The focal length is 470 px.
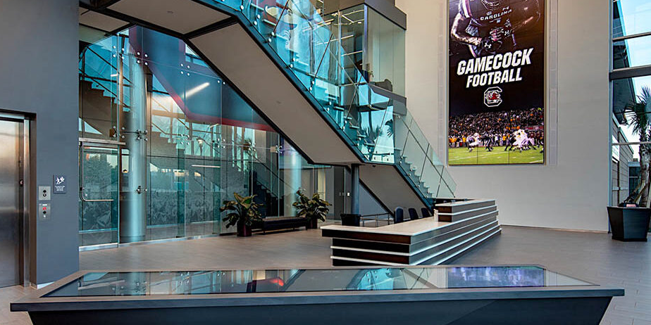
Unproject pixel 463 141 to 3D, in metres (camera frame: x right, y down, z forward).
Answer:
(4.64, -0.69, 15.68)

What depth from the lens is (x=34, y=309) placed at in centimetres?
216

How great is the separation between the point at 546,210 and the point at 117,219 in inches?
469

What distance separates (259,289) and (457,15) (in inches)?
601

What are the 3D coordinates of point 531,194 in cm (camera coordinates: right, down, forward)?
(635, 99, 1440)

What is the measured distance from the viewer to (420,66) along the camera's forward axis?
54.6 feet

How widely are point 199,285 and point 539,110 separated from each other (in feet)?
45.7

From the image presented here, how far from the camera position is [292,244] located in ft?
34.0

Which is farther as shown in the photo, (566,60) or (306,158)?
(566,60)

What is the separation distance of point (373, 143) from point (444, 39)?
7.94 metres

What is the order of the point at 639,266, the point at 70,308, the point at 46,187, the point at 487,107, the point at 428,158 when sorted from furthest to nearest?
the point at 487,107
the point at 428,158
the point at 639,266
the point at 46,187
the point at 70,308

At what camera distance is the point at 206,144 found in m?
12.2

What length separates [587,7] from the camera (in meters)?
13.5

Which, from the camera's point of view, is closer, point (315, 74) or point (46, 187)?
point (46, 187)

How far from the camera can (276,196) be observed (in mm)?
14172

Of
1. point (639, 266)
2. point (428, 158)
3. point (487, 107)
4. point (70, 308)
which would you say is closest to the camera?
point (70, 308)

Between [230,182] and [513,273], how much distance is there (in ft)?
34.3

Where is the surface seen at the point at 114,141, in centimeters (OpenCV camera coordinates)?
(-462, -47, 1022)

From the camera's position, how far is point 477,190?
15488mm

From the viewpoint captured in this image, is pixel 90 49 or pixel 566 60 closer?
pixel 90 49

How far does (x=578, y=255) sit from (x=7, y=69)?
9792 mm

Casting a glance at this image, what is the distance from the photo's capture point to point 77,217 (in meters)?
6.46

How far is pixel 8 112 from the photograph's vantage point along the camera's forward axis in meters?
5.89
